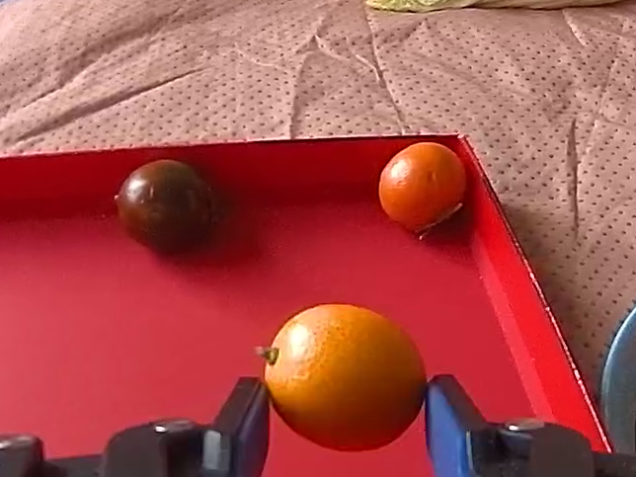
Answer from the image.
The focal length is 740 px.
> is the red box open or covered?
open, with no lid on
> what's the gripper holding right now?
it's holding an orange citrus fruit with a little stem between its two fingers.
> Width of the dark fruit at (x=168, y=204) please. (in millimetres)
41 mm
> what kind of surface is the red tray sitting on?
a wrinkled, dotted beige cloth
